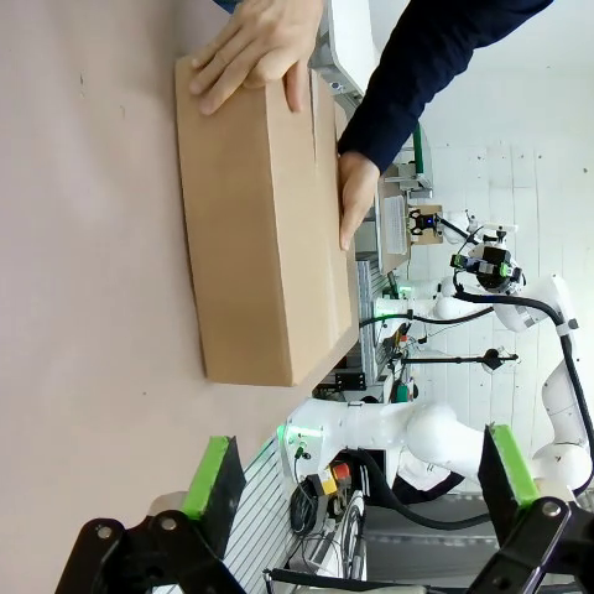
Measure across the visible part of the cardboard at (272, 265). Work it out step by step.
Real size ≈ 28.9 cm
Opposite edges: (252, 91), (286, 384)
Size in pixels = √((286 - 252)² + (384 - 91)²) = 295 px
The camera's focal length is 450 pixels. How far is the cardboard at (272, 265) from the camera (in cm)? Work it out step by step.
Depth = focal length · real size / size in pixels = 450 · 28.9 / 295 = 44.1 cm
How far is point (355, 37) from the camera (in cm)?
121.7
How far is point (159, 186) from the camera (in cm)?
39.2
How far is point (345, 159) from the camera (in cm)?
60.1
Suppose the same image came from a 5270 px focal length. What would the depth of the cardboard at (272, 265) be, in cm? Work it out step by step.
Depth = focal length · real size / size in pixels = 5270 · 28.9 / 295 = 516.3 cm
